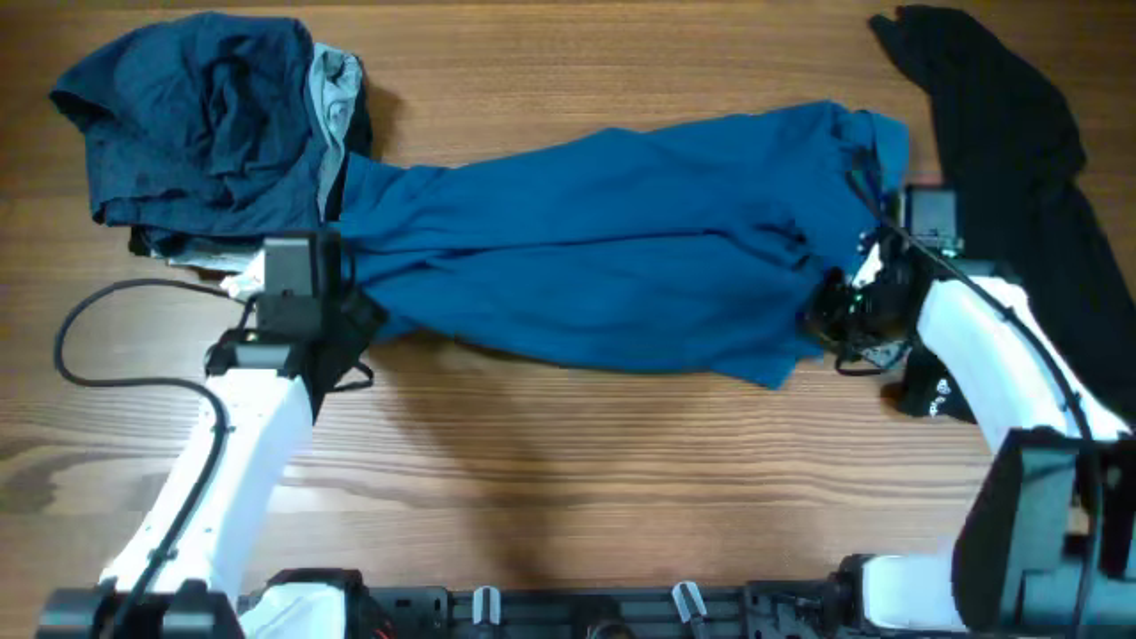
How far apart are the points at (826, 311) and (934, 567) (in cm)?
28.1
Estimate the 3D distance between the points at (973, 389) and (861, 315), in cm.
20.4
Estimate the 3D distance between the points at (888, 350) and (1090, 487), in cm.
33.6
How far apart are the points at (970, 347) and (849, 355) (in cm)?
25.3
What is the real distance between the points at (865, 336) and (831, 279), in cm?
7.0
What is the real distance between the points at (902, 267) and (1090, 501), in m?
0.22
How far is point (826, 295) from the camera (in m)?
0.79
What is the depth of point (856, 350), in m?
0.79
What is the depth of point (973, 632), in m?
0.47
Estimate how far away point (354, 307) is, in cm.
75.7
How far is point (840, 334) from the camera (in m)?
0.79
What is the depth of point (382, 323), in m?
0.76
